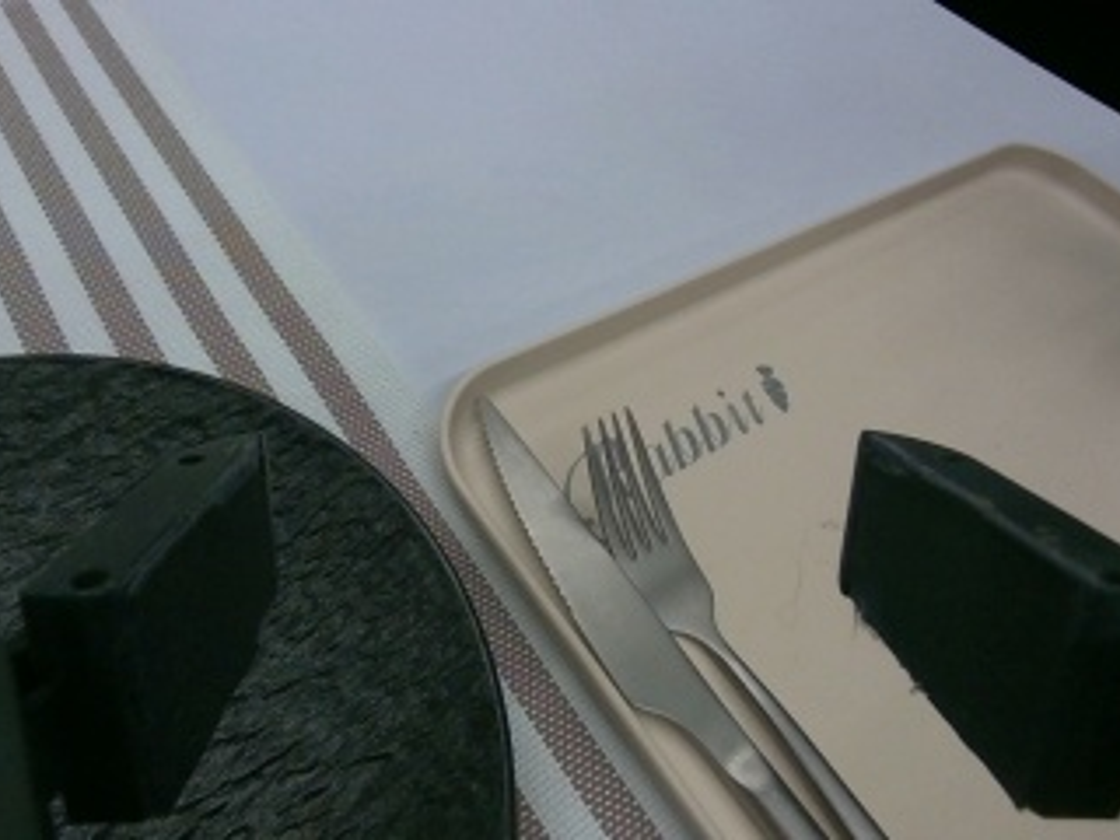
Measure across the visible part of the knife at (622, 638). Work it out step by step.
True size: about 1.9 cm
Endpoints: (599, 657), (652, 616)
Apparent size = sqrt((652 - 599)^2 + (657 - 616)^2) = 67 px
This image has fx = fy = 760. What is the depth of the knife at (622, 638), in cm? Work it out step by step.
Depth = focal length * true size / apparent size = 760 * 1.9 / 67 = 21.6 cm
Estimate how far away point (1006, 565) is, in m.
0.072
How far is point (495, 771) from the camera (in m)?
0.157
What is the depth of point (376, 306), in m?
0.261
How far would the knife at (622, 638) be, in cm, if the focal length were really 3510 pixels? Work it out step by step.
Depth = focal length * true size / apparent size = 3510 * 1.9 / 67 = 99.5 cm
